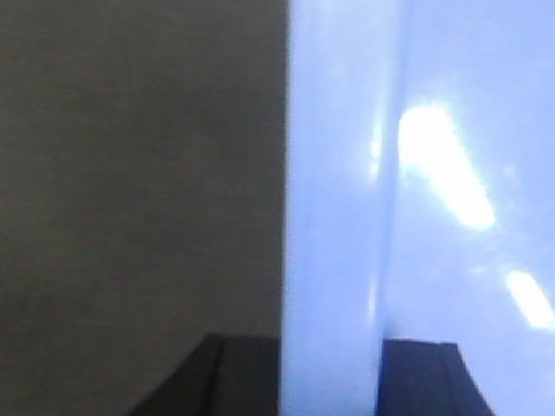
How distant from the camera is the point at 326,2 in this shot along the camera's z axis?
3.36 inches

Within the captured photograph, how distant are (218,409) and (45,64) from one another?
32.9cm

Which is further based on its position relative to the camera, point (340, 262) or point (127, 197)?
point (127, 197)

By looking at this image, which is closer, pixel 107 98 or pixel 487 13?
pixel 487 13

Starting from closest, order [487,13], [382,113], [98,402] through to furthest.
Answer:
[382,113]
[487,13]
[98,402]

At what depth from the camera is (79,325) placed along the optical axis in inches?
14.10

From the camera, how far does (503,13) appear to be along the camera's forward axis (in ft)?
0.475

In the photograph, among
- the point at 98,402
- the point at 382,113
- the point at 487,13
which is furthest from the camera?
the point at 98,402

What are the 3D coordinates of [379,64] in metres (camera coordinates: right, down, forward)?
(0.012, -0.016, 0.087)

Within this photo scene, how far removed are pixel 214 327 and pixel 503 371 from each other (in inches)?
8.52

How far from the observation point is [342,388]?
0.094 meters

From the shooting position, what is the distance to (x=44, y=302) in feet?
1.170

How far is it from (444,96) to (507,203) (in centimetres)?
2.6

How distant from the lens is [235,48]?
407 mm

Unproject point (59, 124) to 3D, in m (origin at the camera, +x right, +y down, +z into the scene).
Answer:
(-0.106, -0.041, 0.380)

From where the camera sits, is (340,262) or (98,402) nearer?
(340,262)

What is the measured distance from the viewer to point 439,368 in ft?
0.327

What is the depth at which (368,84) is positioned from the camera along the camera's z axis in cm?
8.8

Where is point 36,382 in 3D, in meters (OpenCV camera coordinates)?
(-0.109, 0.079, 0.352)

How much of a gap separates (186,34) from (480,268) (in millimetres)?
277

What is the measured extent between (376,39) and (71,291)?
0.299m

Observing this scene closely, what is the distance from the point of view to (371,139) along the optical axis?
89 millimetres

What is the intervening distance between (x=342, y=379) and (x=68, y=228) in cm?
29.2
